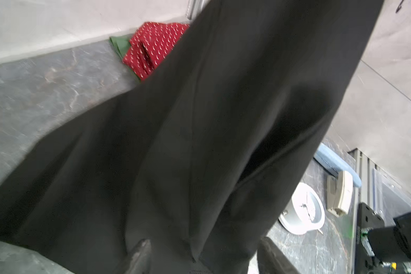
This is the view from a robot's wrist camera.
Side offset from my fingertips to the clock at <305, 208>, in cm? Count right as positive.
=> 19.4
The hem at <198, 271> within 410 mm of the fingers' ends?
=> yes
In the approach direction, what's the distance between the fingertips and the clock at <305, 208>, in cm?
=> 19.4
